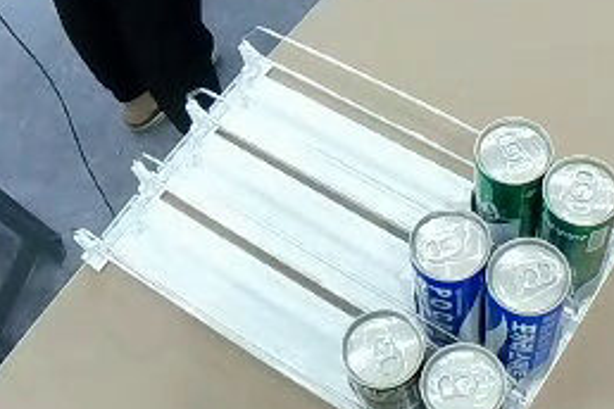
Tell me the width of the blue can at (527, 272) in the real world. [cm] Round it. Leave out the unit.
4
